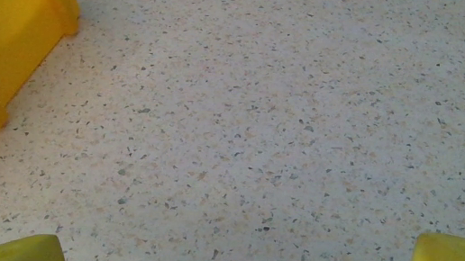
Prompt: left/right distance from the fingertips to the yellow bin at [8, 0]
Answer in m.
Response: 0.127 meters to the left, roughly.

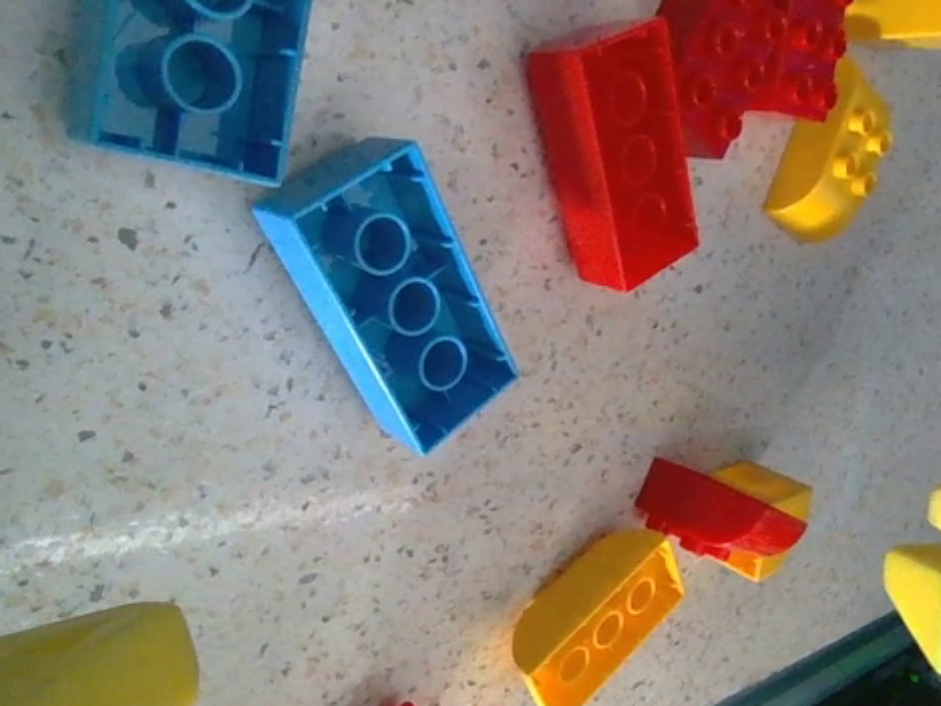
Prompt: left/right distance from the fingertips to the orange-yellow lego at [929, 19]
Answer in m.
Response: 0.118 meters to the right, roughly.

